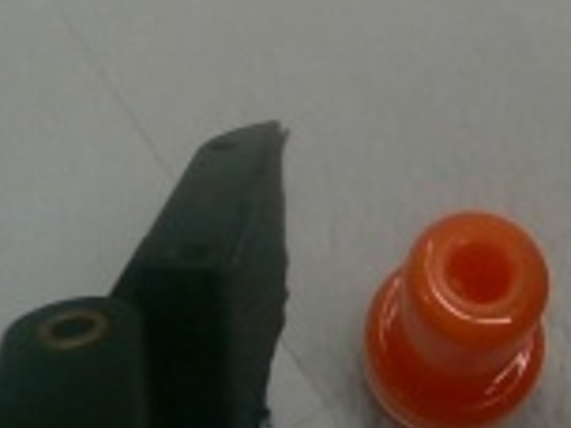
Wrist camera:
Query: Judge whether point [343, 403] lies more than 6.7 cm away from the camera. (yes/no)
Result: yes
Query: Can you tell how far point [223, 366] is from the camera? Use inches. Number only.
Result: 2.9
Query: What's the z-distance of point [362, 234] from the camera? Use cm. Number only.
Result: 14.2
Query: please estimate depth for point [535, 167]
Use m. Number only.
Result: 0.145
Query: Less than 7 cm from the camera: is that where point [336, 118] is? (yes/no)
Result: no
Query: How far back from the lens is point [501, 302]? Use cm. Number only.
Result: 8.8
